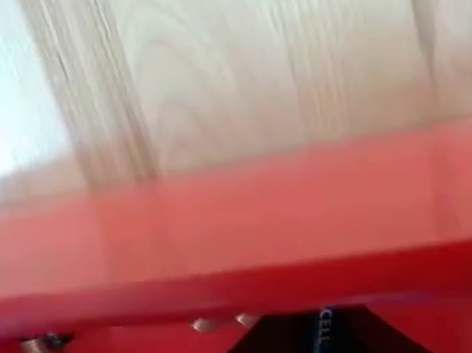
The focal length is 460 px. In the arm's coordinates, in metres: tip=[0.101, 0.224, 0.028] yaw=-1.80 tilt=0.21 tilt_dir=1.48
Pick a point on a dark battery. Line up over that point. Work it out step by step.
Dark battery: pixel (318, 338)
Going straight down, the gripper lands at: (321, 318)
Error right in the picture ≈ 0.001 m
Error up in the picture ≈ 0.002 m
Picture right, in the arm's axes = (cos(yaw), sin(yaw)) = (cos(-1.80), sin(-1.80)) = (-0.227, -0.974)
Picture up, in the arm's axes = (-sin(yaw), cos(yaw)) = (0.974, -0.227)
Move = error right × picture right + error up × picture up = 0.001 × (-0.227, -0.974) + 0.002 × (0.974, -0.227) = (0.002, -0.001) m
Target = tip + move = (0.101, 0.224) + (0.002, -0.001) = (0.103, 0.223) m
Distance to move = √(0.002² + (-0.001)²) = 0.002 m
Already lined up (within 0.02 m)? 0.002 < 0.02, so yes
